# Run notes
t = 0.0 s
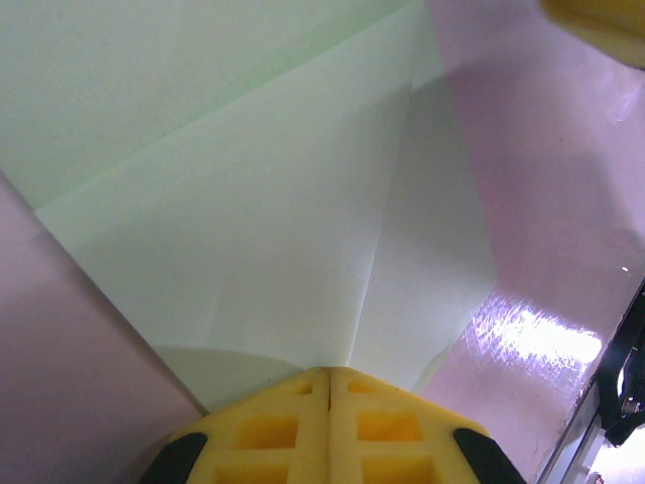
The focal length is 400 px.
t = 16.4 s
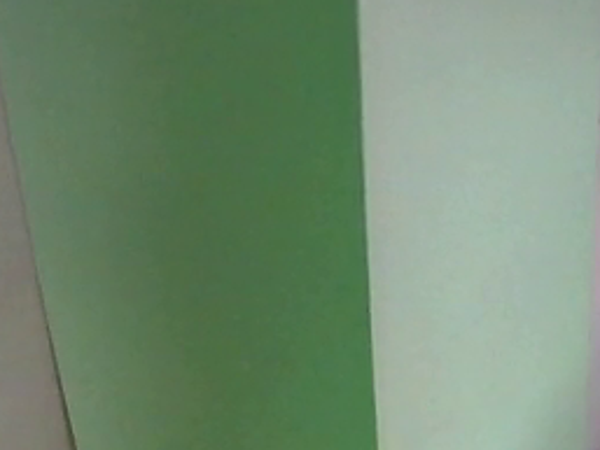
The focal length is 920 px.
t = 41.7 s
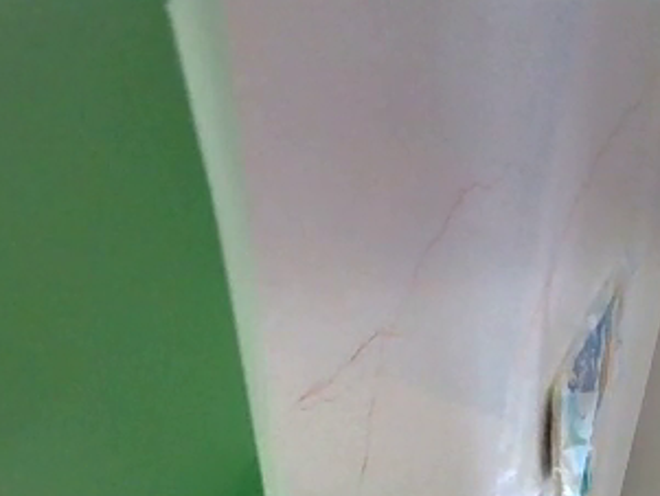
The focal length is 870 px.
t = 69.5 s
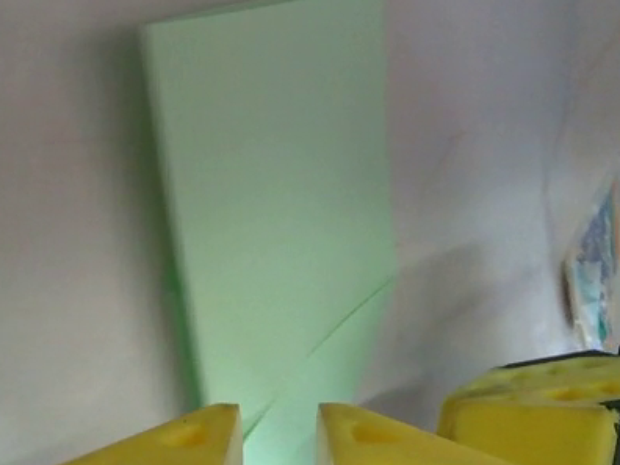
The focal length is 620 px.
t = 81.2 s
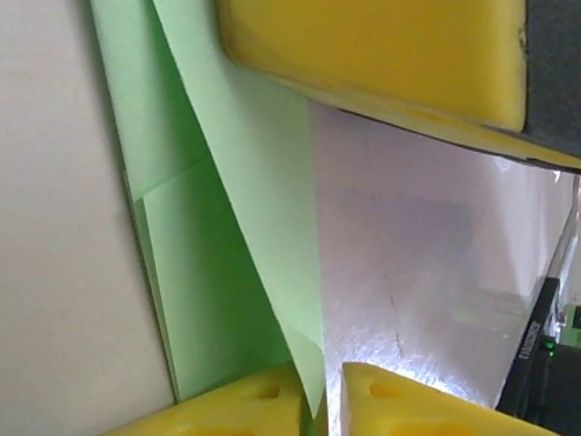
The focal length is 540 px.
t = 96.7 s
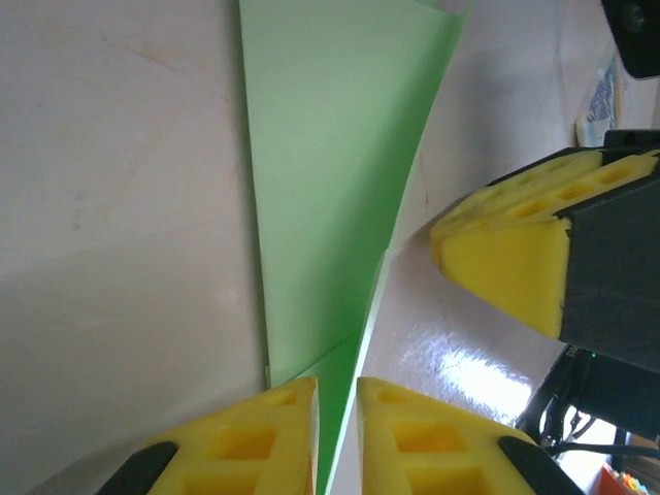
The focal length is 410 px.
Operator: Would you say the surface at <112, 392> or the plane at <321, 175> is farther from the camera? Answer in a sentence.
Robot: The plane at <321, 175> is farther.
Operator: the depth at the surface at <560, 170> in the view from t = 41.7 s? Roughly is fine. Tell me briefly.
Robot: Depth: 31cm.
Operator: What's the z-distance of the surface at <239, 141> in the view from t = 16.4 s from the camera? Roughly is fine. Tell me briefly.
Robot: Maybe 7cm.
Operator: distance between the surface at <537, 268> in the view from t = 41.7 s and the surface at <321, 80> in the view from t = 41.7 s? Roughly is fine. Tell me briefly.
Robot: About 17cm.
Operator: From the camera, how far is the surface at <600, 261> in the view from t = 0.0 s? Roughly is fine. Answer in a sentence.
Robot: It's 21cm away.
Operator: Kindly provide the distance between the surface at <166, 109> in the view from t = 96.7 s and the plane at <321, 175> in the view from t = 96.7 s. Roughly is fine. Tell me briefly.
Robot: Around 5cm, point to point.
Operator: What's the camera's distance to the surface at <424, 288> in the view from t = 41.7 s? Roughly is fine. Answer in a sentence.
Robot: I'd estimate 23cm.
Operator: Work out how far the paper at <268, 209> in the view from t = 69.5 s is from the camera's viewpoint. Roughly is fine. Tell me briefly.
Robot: Somewhere near 17cm.
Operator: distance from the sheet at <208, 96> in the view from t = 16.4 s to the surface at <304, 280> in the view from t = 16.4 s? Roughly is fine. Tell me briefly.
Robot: ~2cm
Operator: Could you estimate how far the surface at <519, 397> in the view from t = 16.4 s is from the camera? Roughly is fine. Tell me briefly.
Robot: Close to 16cm.
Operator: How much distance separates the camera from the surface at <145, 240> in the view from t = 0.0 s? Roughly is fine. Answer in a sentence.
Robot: That's 7cm.
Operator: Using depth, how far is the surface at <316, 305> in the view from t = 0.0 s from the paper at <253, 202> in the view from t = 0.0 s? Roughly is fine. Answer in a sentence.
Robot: I get 3cm.
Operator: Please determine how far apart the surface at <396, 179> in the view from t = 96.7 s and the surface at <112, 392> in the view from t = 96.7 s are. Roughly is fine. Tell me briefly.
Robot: Close to 10cm.
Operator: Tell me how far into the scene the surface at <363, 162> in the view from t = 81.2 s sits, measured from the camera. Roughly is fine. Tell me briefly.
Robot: Depth: 13cm.
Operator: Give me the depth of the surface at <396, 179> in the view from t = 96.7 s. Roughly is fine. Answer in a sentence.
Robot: It's 14cm away.
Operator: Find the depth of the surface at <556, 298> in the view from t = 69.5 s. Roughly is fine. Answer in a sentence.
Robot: It's 36cm away.
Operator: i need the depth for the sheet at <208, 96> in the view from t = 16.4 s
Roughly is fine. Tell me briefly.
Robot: Roughly 7cm from the viewpoint.
